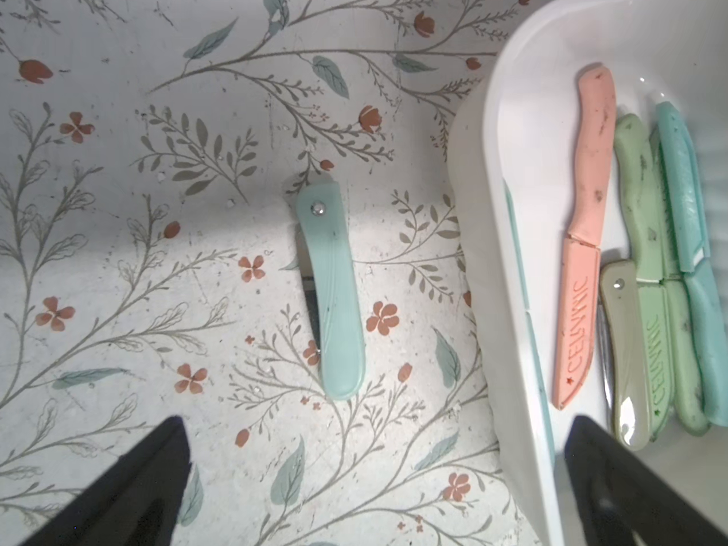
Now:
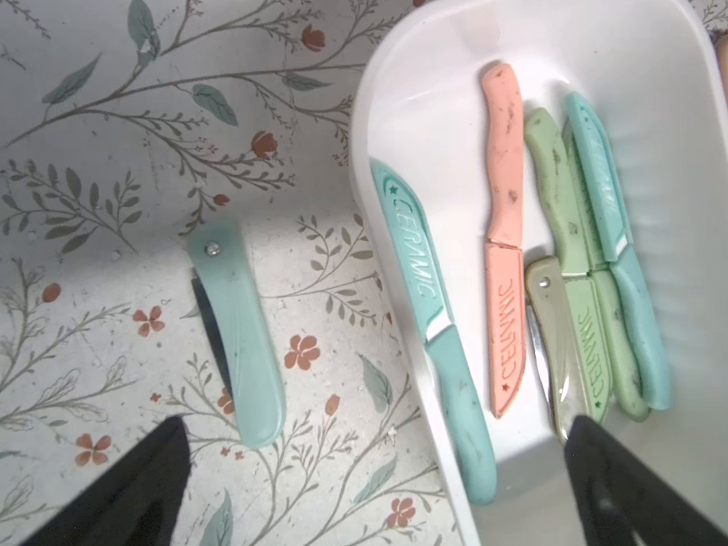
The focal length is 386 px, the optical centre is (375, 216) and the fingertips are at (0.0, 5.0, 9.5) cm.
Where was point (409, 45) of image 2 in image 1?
[540, 36]
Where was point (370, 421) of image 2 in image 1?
[438, 394]
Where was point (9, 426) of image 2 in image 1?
[123, 346]
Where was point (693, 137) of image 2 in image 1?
out of view
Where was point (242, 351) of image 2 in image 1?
[334, 307]
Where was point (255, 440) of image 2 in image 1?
[336, 392]
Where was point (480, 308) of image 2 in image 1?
[553, 300]
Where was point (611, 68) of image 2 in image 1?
[707, 82]
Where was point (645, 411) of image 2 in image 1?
[704, 426]
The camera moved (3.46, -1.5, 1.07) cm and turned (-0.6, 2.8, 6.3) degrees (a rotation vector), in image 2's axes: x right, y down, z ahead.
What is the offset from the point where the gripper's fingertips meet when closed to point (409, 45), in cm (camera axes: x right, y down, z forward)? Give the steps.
Same point in image 1: (540, 36)
Lens distortion: small
Without the rotation = (540, 36) rotated by (0.6, -2.8, -6.3) degrees = (498, 19)
Disparity in x = 498 - 409 = 89 px
Pixels from centre = 498 - 375 = 123 px
Depth = (focal length · move right - pixels from centre · move ahead) / disparity = (386 · 3.46 - 123 · 1.07) / 89 = (1335.56 - 131.61) / 89 = 1203.95 / 89 = 13.5 cm
Right of the camera ≈ 1.2 cm
Down from the camera ≈ -5.6 cm
Offset = (right, down, depth) - fingertips = (1.2, -5.6, 13.5) - (0.0, 5.0, 9.5) = (1.2, -10.6, 4.0) cm
Between the fingers? no
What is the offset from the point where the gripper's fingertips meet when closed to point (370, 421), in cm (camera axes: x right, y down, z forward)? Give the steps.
Same point in image 1: (438, 394)
Lens distortion: small
Without the rotation = (438, 394) rotated by (0.6, -2.8, -6.3) degrees = (437, 381)
Disparity in x = 437 - 370 = 67 px
Pixels from centre = 437 - 375 = 62 px
Depth = (focal length · move right - pixels from centre · move ahead) / disparity = (386 · 3.46 - 62 · 1.07) / 67 = (1335.56 - 66.34) / 67 = 1269.22 / 67 = 18.9 cm
Right of the camera ≈ -0.2 cm
Down from the camera ≈ 9.4 cm
Offset = (right, down, depth) - fingertips = (-0.2, 9.4, 18.9) - (0.0, 5.0, 9.5) = (-0.2, 4.4, 9.4) cm
Between the fingers? no
